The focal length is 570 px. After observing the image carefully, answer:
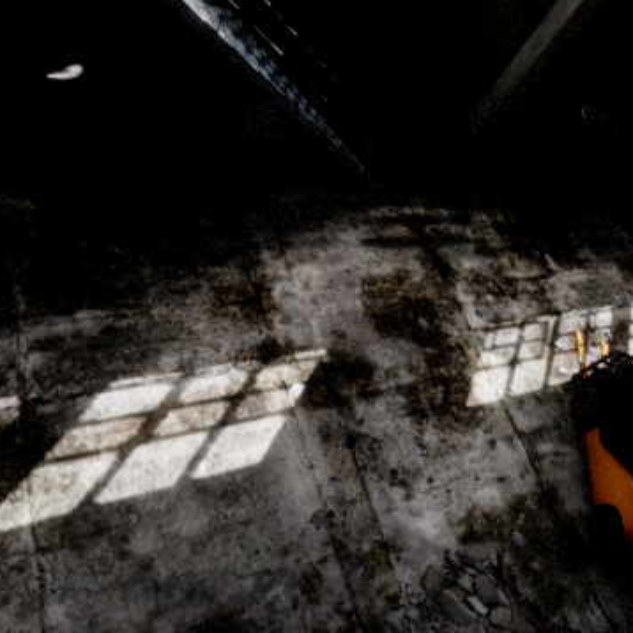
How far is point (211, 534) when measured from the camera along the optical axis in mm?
6018

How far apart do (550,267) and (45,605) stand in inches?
364

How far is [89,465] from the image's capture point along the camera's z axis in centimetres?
595

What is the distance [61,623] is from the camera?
527 centimetres

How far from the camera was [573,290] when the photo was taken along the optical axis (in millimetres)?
10422

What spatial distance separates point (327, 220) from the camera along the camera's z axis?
8.89m

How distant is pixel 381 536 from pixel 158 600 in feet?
7.93

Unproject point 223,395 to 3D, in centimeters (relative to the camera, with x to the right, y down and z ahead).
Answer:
(-103, 89, 680)

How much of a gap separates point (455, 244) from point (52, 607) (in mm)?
7476

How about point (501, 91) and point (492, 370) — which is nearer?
point (492, 370)

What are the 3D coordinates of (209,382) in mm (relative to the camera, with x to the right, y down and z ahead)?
(-1190, 746, 6819)

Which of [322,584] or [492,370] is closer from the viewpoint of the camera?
[322,584]

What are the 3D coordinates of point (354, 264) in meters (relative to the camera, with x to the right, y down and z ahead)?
(0.62, -0.82, 8.62)

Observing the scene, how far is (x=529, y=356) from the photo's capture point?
29.7 feet

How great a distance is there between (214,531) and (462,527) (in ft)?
9.95

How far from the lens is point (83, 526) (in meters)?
5.68

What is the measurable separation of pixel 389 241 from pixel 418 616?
5.34m

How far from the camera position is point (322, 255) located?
8.47 metres

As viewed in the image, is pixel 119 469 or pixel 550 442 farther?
pixel 550 442

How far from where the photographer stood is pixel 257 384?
23.1 feet

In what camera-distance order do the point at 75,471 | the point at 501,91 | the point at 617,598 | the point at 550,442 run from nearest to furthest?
the point at 75,471, the point at 617,598, the point at 550,442, the point at 501,91

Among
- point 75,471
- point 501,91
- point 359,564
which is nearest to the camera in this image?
point 75,471

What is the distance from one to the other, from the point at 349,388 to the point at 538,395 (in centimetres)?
331
